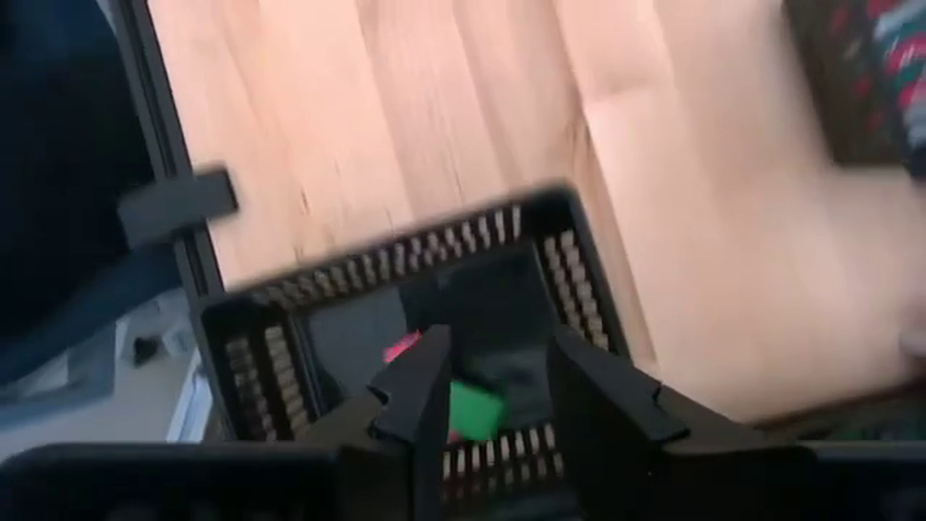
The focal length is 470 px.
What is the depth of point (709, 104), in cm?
21.6
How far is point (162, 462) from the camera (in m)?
0.035
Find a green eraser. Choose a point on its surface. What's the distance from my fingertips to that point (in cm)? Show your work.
Where the fingertips would meet: pixel (505, 345), depth ≈ 10.9 cm
Green eraser: pixel (478, 410), depth ≈ 20.9 cm
Forward = object depth − fingertip depth = 20.9 − 10.9 = 10.0 cm
Right of the fingertips ≈ -0.2 cm
Down from the fingertips ≈ 4.6 cm
Total distance = √(forward² + right² + down²) = √(10.0² + (-0.2)² + 4.6²) = 11.0 cm
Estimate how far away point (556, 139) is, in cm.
22.0
